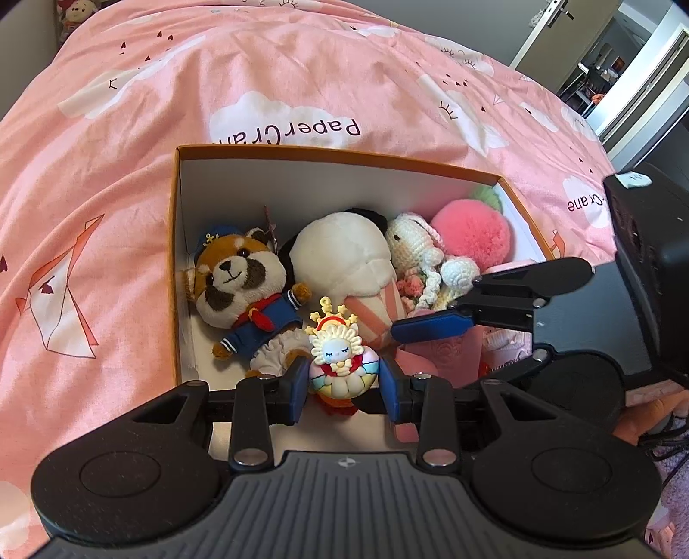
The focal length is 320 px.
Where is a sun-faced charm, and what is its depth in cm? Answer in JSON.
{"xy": [343, 369], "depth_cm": 14.6}
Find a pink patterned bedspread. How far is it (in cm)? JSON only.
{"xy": [151, 76], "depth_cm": 27.2}
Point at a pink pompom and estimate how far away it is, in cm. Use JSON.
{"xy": [472, 229], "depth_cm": 27.1}
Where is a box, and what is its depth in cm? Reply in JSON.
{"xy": [221, 185], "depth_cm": 20.9}
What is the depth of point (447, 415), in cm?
7.8
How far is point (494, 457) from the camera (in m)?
0.056
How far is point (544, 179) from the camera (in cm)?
43.8
